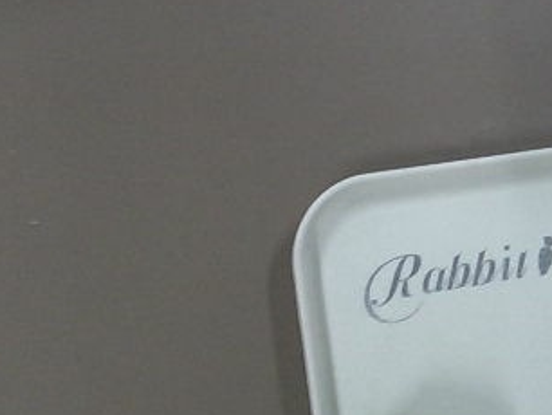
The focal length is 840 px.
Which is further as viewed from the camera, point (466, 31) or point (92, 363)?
point (466, 31)

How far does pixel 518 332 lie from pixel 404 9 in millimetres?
150

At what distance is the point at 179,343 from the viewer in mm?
346

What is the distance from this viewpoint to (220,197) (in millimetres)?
355

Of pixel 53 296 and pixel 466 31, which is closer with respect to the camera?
pixel 53 296

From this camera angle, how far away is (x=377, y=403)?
0.35m

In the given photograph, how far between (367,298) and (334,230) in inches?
1.26

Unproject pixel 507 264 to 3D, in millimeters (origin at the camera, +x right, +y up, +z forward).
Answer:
(101, -25, 358)

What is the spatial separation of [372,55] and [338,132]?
0.125 ft

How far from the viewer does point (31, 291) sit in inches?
13.55

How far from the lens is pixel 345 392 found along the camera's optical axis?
0.35 m

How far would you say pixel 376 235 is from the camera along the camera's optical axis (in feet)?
1.17

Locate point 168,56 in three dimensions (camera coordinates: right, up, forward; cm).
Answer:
(-4.5, 6.3, 36.1)

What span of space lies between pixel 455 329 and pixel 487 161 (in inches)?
2.89

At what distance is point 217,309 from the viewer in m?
0.35

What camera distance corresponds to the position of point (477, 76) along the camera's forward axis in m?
0.37

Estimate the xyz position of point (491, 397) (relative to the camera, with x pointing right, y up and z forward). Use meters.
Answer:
(0.092, -0.081, 0.350)

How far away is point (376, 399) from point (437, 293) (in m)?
0.05

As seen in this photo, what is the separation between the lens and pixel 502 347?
353 mm

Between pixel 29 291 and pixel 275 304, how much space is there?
0.323 feet
